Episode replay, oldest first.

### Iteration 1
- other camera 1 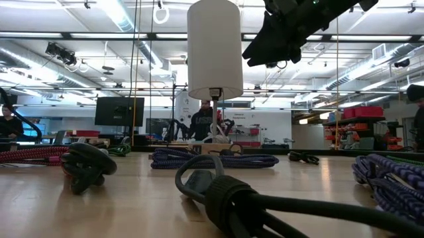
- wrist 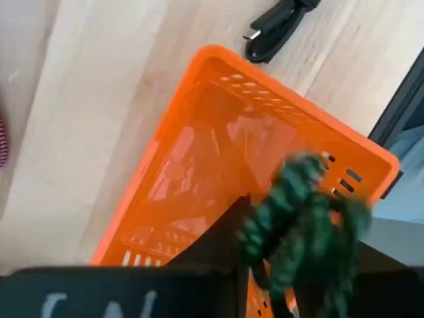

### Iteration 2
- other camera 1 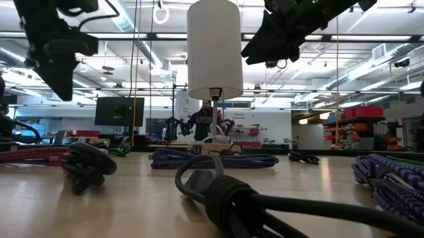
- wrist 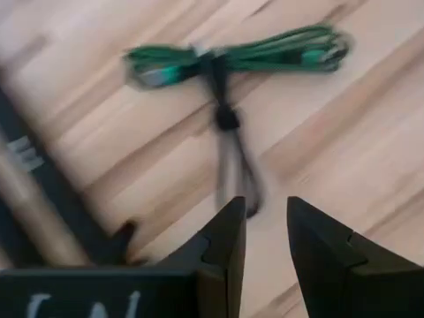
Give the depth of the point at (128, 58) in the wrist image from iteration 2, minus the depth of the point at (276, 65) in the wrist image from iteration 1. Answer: 5.6cm.
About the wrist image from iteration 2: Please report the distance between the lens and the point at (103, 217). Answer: 23.7cm.
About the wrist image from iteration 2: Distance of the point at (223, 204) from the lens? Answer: 22.0cm.
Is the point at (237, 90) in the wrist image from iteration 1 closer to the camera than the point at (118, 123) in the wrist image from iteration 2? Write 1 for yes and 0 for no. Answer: 1
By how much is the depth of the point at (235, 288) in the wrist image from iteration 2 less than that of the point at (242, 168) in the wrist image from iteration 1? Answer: 11.7cm.
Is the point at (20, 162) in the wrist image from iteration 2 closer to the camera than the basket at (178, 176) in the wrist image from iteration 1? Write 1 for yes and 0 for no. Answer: 0
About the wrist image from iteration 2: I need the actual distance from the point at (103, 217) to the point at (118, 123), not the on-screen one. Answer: 7.5cm.
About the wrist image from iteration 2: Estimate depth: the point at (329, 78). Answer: 21.0cm.
